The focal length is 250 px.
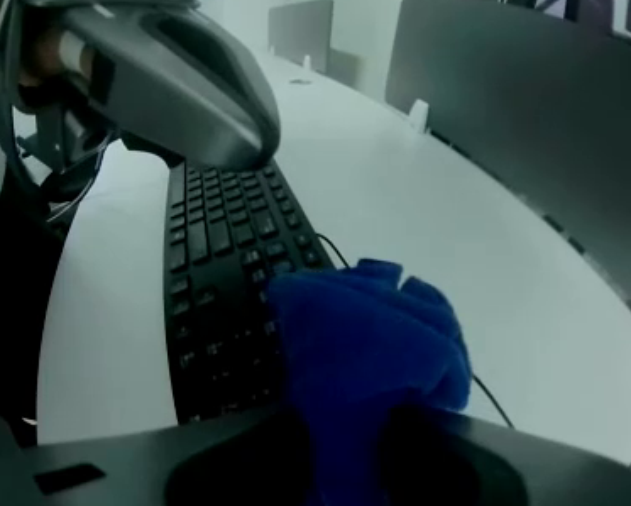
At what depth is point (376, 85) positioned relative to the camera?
32.03 inches

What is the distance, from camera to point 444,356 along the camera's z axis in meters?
0.087

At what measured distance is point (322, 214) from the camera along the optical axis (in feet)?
0.893

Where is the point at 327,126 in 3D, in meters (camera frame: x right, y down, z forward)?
(0.018, -0.238, 0.455)

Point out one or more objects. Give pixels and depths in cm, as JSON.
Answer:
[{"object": "cloth", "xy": [361, 347], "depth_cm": 8.5}]

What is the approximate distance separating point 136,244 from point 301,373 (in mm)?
239

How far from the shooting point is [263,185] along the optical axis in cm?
26.6

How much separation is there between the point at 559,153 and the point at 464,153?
189mm

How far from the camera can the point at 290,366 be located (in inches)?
3.68

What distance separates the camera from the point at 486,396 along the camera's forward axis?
0.142 m

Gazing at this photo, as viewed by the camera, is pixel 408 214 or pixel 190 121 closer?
pixel 190 121

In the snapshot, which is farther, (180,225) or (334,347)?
(180,225)

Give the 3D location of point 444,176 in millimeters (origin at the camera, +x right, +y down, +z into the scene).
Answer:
(190, -118, 346)

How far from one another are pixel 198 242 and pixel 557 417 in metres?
0.329

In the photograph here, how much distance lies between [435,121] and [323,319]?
47.9 centimetres

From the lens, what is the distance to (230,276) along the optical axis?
0.185 metres

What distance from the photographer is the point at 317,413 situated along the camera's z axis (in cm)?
8.0

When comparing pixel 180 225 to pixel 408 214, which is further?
pixel 408 214
